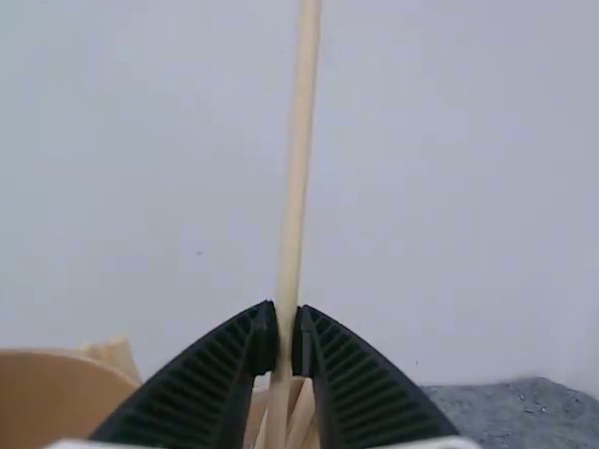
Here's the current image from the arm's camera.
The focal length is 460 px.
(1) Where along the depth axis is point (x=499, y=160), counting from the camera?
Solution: approx. 17.0 in
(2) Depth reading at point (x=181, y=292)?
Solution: approx. 16.5 in
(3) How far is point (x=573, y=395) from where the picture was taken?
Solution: approx. 19.4 in
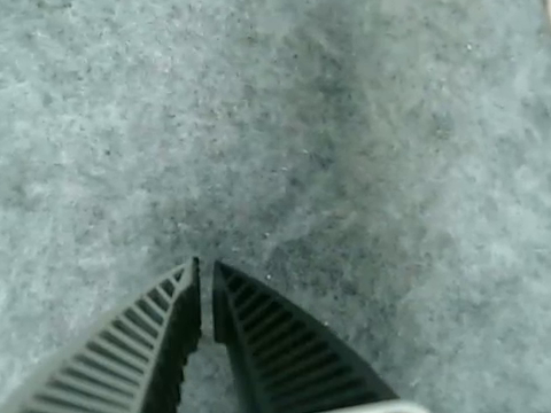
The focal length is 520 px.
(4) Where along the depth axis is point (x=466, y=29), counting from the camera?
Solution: approx. 7.1 in
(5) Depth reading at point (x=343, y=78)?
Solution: approx. 6.7 in
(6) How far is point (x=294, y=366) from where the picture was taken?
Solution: approx. 3.8 in
